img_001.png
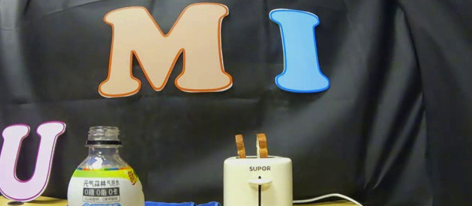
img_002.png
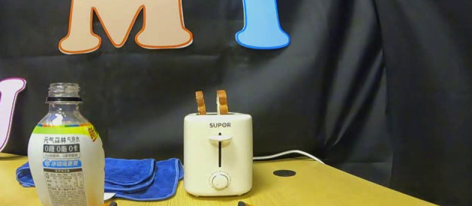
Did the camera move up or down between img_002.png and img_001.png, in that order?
up
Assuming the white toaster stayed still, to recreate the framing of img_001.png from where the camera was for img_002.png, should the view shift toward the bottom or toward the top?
toward the top
